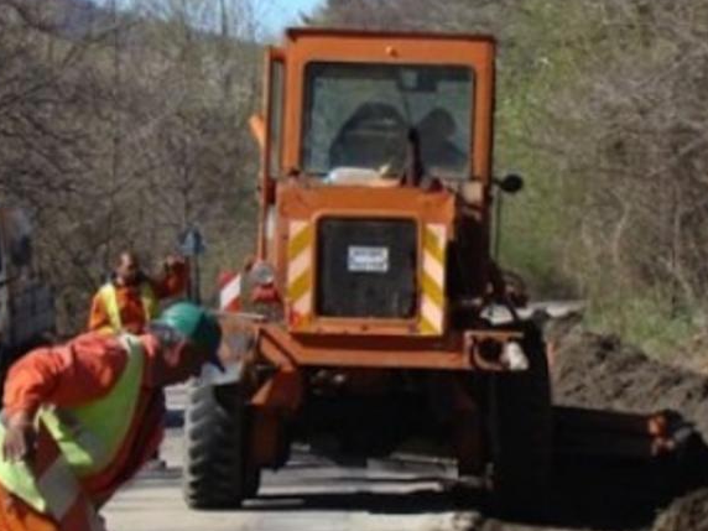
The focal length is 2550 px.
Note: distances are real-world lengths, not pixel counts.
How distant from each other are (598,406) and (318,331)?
8.91m

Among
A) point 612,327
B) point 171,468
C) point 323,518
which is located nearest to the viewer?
point 323,518

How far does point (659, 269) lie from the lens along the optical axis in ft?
104

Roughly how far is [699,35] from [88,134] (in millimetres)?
25060

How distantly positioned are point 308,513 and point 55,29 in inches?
906

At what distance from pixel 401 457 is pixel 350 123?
2.39 metres

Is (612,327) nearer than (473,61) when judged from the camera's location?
No

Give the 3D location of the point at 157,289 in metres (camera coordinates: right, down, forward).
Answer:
(-1.56, 0.19, 20.20)

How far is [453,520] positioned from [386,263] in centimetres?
169

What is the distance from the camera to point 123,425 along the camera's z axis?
28.2 ft

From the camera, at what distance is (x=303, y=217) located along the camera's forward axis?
16.4 meters

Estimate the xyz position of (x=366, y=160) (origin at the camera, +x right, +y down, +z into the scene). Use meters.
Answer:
(0.09, -0.72, 17.33)

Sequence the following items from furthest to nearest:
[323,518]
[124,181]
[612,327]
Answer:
1. [124,181]
2. [612,327]
3. [323,518]

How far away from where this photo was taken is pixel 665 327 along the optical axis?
31.5 m

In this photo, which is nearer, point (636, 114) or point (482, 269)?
point (482, 269)

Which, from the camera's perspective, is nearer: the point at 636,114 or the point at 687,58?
the point at 687,58

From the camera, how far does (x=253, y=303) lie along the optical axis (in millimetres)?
16557

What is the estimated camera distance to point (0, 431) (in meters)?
8.41

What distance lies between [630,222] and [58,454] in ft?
77.5

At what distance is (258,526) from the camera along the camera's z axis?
51.7 feet

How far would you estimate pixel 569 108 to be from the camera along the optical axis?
28968mm

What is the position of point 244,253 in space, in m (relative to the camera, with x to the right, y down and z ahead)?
(-2.32, -0.26, 54.06)

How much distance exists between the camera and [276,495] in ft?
57.4
